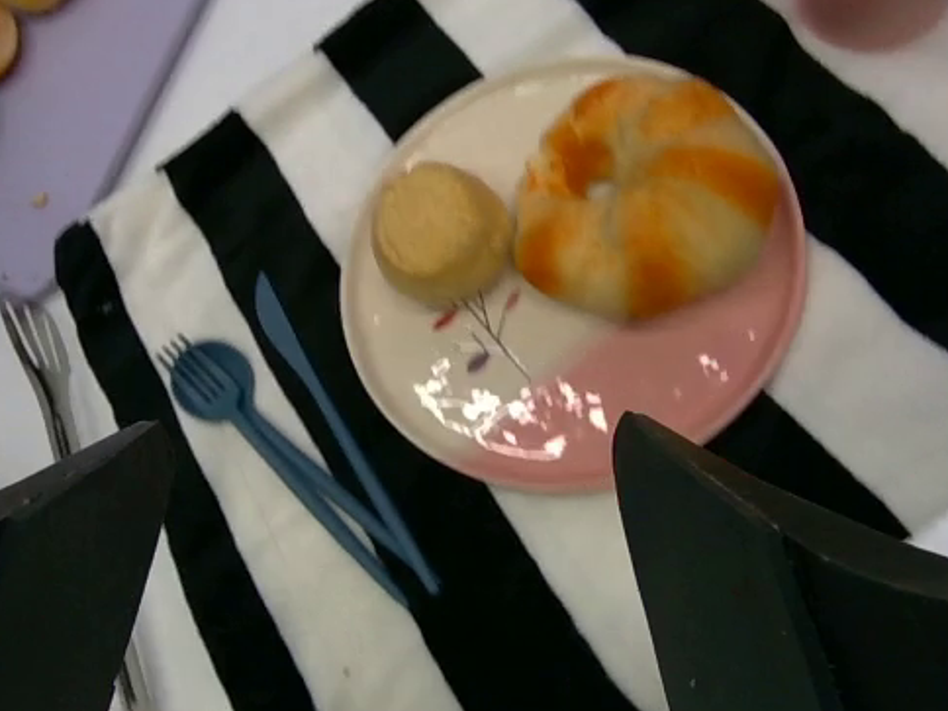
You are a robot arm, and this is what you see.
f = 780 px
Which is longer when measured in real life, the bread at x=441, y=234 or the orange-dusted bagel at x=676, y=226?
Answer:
orange-dusted bagel
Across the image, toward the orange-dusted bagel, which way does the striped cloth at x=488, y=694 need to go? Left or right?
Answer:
right
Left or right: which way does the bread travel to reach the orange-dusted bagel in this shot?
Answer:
right
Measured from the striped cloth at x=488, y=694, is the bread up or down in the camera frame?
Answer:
up
